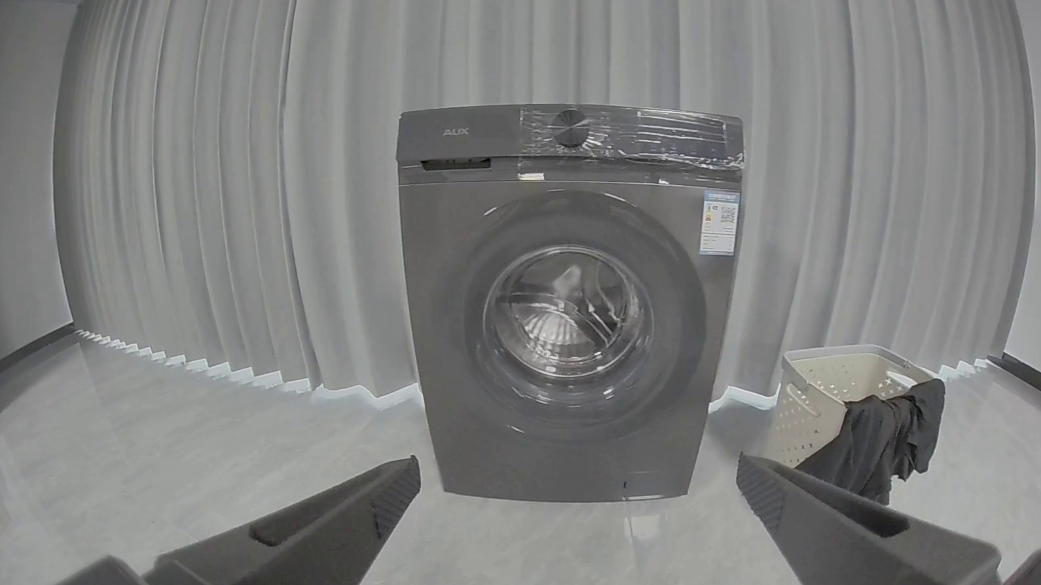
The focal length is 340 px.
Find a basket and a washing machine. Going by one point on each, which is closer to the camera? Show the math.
Basket: pixel (801, 426), depth ~ 64.5 cm
Washing machine: pixel (569, 241), depth ~ 55.0 cm
Comparison: 55.0 < 64.5
Answer: washing machine
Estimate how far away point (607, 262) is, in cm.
57.8
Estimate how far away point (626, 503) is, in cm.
74.7
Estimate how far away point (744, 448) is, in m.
0.917
